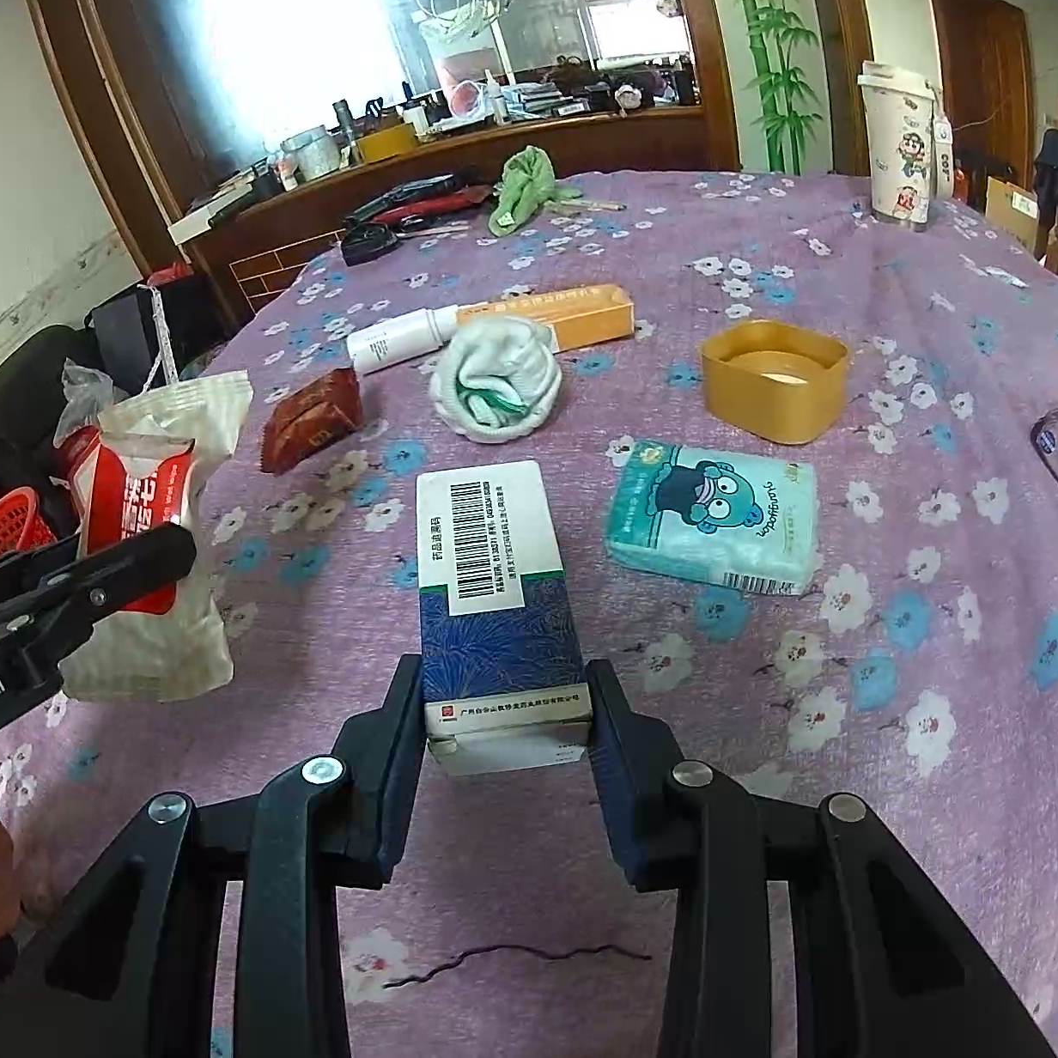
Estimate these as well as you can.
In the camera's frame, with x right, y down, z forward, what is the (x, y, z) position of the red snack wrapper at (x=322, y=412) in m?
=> (-0.099, -0.067, 0.274)
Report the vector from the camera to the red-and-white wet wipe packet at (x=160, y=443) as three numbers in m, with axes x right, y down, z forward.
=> (-0.119, -0.032, 0.154)
